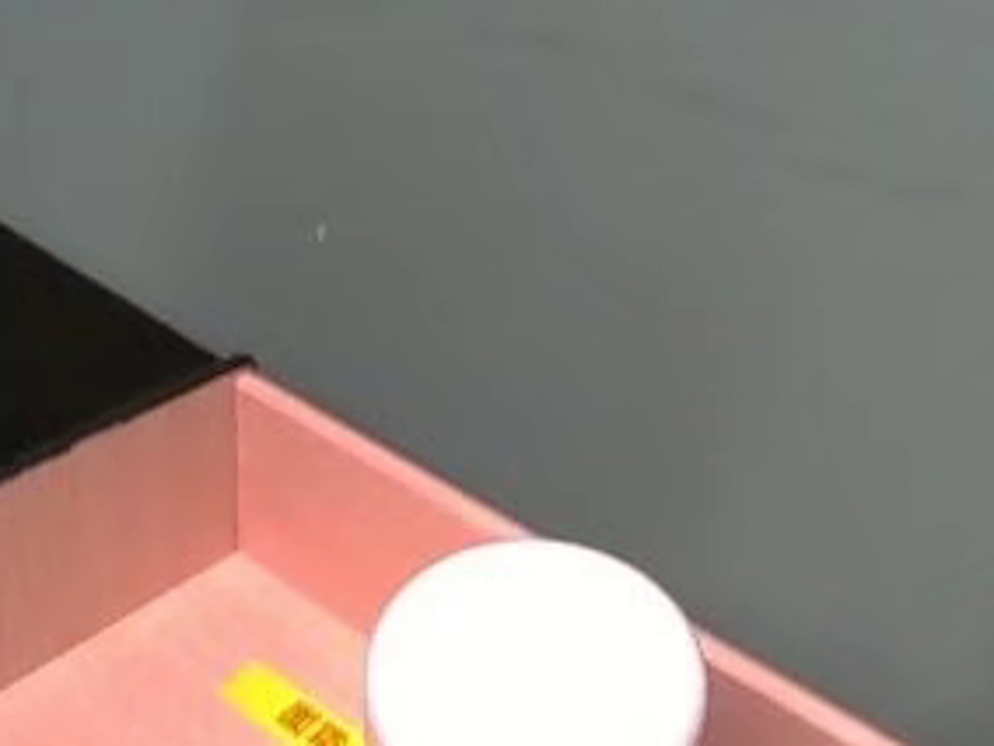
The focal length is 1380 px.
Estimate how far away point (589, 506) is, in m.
0.48
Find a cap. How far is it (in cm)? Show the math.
Position in the image: (537, 670)
Opposite edges: (372, 738), (698, 738)
Span in pixels = 698 - 372 = 326 px
True span ~ 3.0 cm
Distance = focal length * true span / span in pixels = 1380 * 3.0 / 326 = 12.7 cm
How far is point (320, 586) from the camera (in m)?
0.34
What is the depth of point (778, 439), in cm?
41.7
